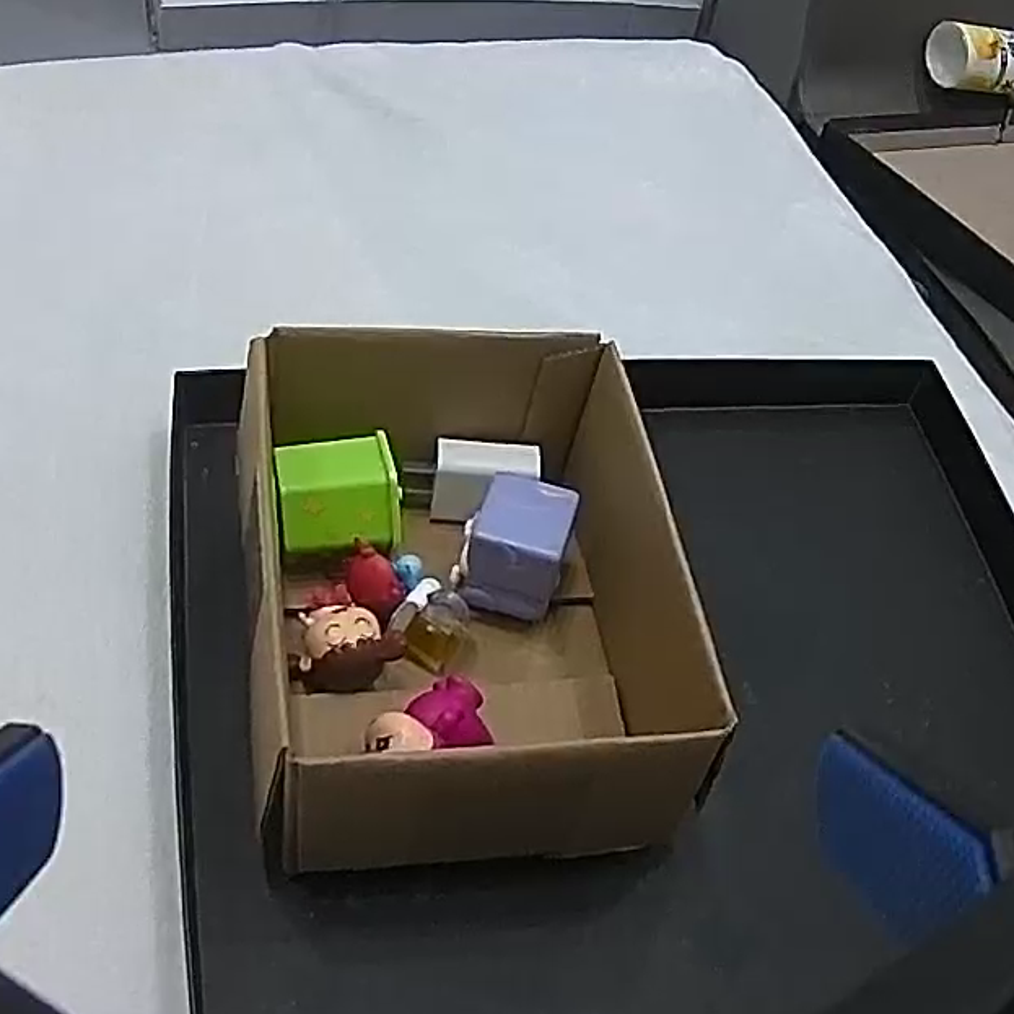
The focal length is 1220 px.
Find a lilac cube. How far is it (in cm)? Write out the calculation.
Pixel: (515, 541)
Opposite edges: (497, 614), (532, 479)
Size in the image = √((532 − 497)² + (614 − 479)²) = 139 px
True size ≈ 5.8 cm
Distance = focal length × true size / size in the image = 1220 × 5.8 / 139 = 50.9 cm
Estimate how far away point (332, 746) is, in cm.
45.7
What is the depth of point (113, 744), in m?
0.460
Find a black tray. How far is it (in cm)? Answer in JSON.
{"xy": [876, 593], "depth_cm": 56.4}
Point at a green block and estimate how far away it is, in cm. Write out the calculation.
Pixel: (334, 489)
Opposite edges: (333, 441), (344, 551)
Size in the image = √((344 − 333)² + (551 − 441)²) = 111 px
True size ≈ 4.6 cm
Distance = focal length × true size / size in the image = 1220 × 4.6 / 111 = 50.6 cm
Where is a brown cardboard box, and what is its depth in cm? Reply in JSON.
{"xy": [604, 702], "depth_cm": 49.0}
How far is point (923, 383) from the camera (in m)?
0.643
